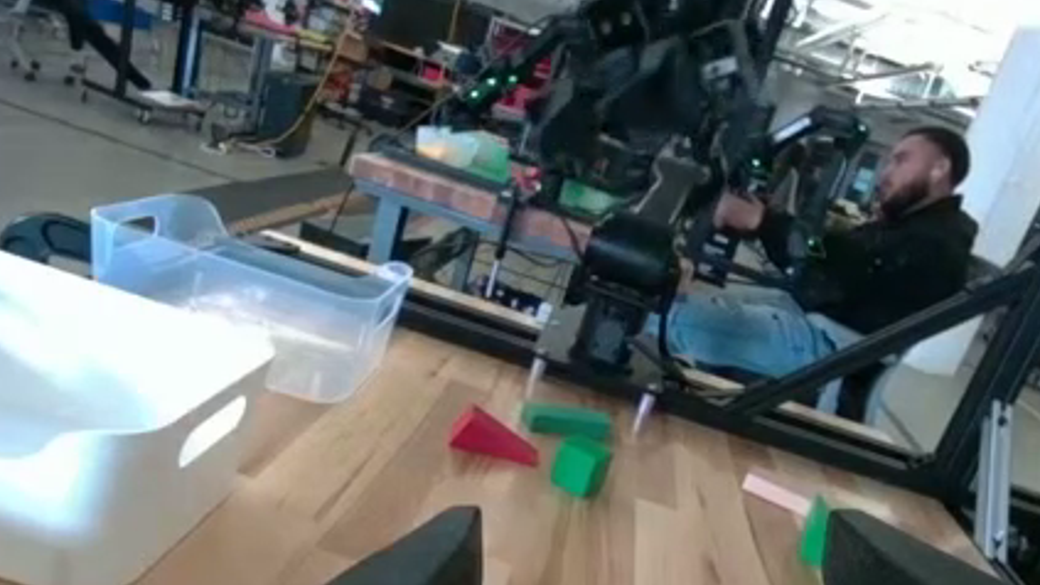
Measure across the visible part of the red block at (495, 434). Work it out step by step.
Physical span ≈ 5.3 cm
Edges: (455, 425), (526, 441)
Span in pixels = √((526 − 455)² + (441 − 425)²) = 73 px
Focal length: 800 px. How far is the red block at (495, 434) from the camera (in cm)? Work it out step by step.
Distance from the camera = focal length × physical span / span in pixels = 800 × 5.3 / 73 = 58.1 cm
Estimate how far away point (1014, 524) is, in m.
0.79
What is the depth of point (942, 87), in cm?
392.5
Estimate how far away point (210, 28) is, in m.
4.01
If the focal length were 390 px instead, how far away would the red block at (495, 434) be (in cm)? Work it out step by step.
Distance from the camera = focal length × physical span / span in pixels = 390 × 5.3 / 73 = 28.3 cm
